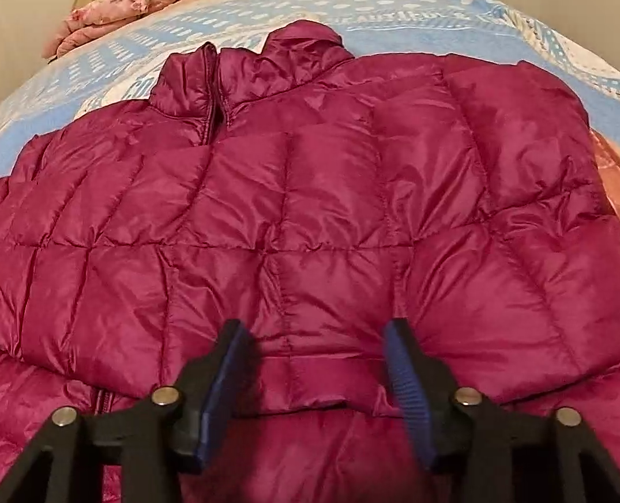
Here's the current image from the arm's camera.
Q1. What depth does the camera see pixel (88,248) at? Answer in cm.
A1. Estimated at 15.5 cm.

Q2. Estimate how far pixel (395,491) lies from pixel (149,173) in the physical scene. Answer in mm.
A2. Around 194 mm, point to point.

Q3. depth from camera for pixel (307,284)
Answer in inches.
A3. It's about 5.1 in away.

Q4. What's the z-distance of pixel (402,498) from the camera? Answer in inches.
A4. It's 3.3 in away.

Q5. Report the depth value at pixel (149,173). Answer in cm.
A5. Roughly 18.9 cm from the viewpoint.

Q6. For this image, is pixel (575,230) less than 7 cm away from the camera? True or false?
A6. False.

